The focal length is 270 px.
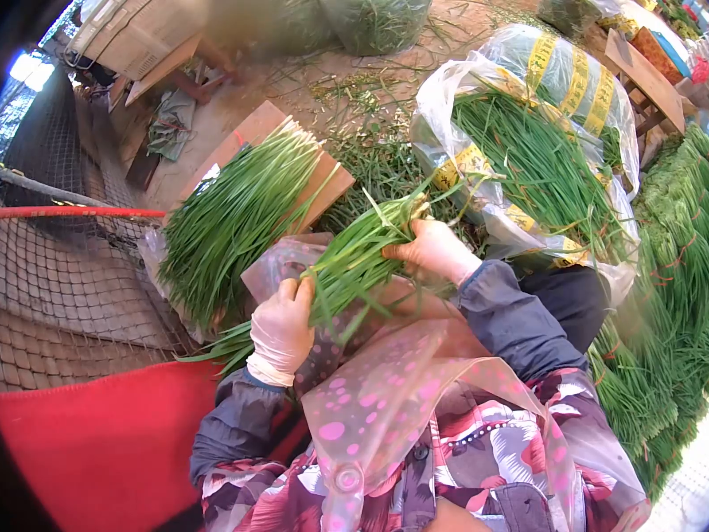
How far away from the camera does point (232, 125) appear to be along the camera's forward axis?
937mm

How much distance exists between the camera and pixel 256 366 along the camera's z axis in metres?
0.292

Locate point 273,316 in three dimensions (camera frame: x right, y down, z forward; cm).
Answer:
(-9.4, 5.7, 30.1)

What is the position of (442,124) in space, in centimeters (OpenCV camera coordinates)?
(15.9, -26.6, 44.0)

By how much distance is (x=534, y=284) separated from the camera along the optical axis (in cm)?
42.5

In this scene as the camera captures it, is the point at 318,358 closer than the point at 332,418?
No

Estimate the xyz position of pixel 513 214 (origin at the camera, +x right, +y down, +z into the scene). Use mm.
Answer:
(300, -99, 447)

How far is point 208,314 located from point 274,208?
0.301 metres

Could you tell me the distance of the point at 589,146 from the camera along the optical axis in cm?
42.5

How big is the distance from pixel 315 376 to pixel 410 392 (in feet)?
0.675

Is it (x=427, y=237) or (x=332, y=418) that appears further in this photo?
(x=427, y=237)

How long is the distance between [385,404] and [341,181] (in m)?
0.435

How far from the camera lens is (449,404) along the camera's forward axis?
0.211m

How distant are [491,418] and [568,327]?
0.280 metres

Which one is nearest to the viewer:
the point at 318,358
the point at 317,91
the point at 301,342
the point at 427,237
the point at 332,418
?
the point at 332,418

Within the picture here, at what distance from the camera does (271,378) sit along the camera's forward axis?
0.287 m

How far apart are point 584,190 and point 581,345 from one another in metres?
0.318

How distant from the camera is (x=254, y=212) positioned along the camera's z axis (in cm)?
49.2

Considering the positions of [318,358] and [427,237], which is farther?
[318,358]

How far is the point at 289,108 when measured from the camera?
0.881m

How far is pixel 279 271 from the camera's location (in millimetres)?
415

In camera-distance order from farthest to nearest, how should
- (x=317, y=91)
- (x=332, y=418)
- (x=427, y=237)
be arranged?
1. (x=317, y=91)
2. (x=427, y=237)
3. (x=332, y=418)

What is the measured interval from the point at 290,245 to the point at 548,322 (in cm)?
40.0
